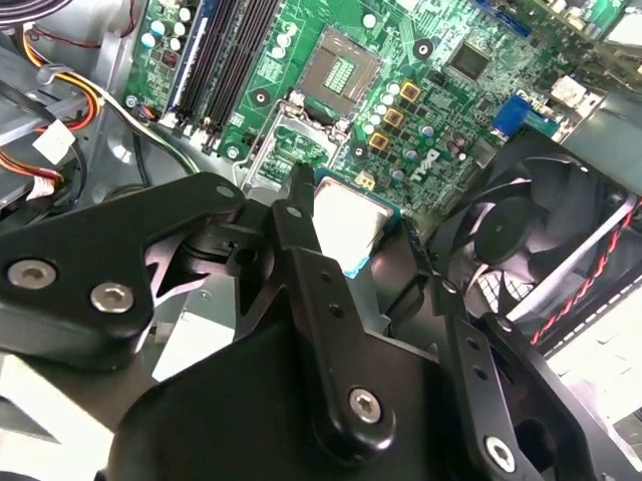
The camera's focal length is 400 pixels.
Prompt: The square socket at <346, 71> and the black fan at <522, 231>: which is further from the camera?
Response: The square socket

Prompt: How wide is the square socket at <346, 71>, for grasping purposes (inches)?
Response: 1.6 inches

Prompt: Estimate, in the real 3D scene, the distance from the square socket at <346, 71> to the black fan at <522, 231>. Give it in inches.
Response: 5.7 inches

